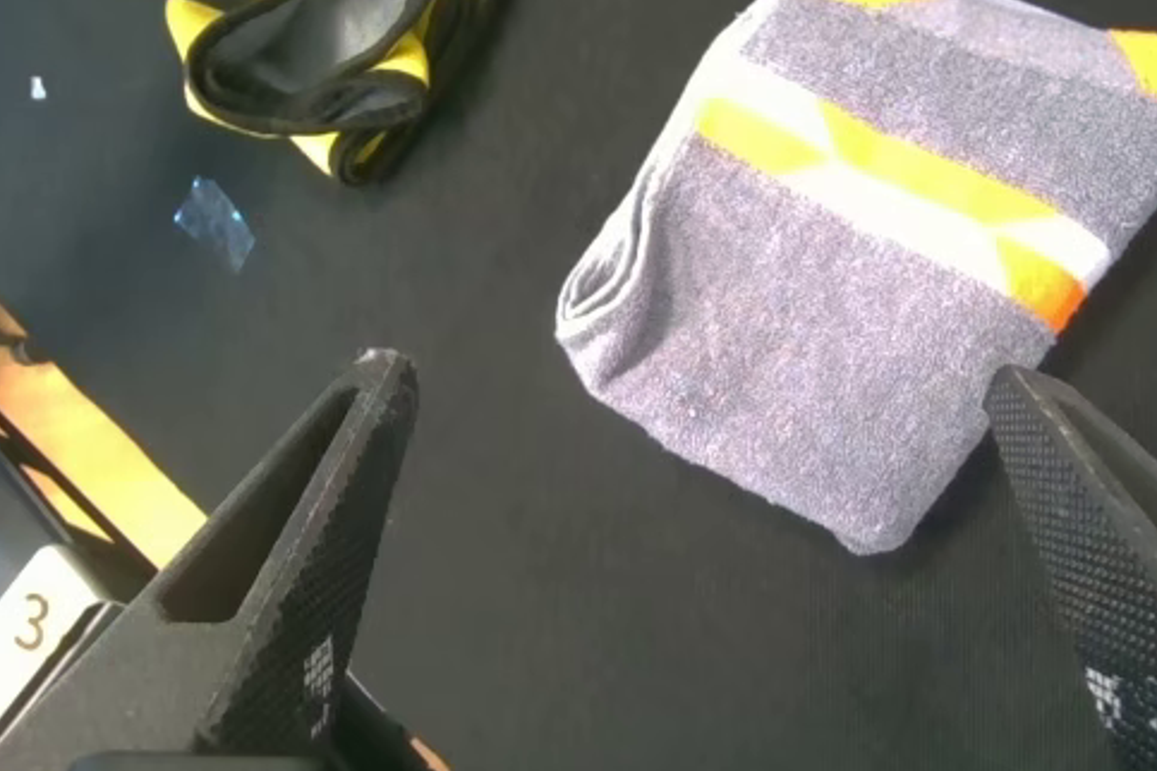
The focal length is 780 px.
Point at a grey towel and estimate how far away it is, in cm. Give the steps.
Location: (925, 149)
Endpoints: (697, 72), (1060, 329)
Span in the image = √((1060 − 697)² + (329 − 72)²) = 445 px
Physical span ≈ 16.4 cm
Depth = focal length × physical span ÷ span in the image = 780 × 16.4 ÷ 445 = 28.7 cm
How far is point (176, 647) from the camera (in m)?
0.074
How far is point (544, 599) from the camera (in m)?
0.374
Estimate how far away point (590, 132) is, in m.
0.365
